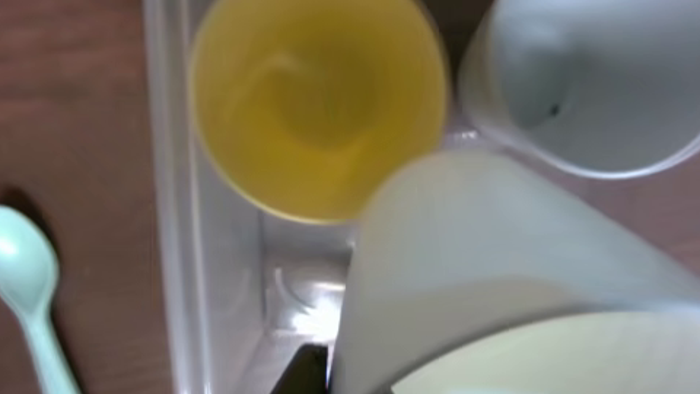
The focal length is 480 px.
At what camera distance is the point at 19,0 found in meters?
0.209

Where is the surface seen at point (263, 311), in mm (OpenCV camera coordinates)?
(-44, 58, 238)

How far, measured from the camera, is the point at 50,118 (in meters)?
0.218

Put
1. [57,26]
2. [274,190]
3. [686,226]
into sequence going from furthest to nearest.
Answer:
1. [686,226]
2. [57,26]
3. [274,190]

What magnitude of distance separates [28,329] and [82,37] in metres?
0.145

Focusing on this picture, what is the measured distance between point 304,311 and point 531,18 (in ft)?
0.577

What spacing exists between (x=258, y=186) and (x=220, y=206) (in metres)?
0.082

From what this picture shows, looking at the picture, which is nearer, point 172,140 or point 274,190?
point 274,190

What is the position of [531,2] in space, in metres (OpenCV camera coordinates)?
(0.080, -0.086, 0.213)

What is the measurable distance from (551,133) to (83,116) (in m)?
0.219

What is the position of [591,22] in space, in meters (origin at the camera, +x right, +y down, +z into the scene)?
(0.103, -0.074, 0.207)

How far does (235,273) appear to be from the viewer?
0.234 m

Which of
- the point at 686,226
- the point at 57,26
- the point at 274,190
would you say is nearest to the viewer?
the point at 274,190

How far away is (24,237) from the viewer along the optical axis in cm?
21.7

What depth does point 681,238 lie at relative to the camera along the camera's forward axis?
0.242 m

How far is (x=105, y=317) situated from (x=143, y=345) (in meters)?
0.024

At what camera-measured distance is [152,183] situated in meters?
0.225

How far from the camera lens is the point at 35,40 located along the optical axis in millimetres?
212

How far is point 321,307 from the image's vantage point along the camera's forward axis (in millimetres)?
239

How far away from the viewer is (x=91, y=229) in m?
0.227

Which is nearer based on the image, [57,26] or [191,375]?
[57,26]

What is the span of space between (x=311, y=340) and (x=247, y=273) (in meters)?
0.048
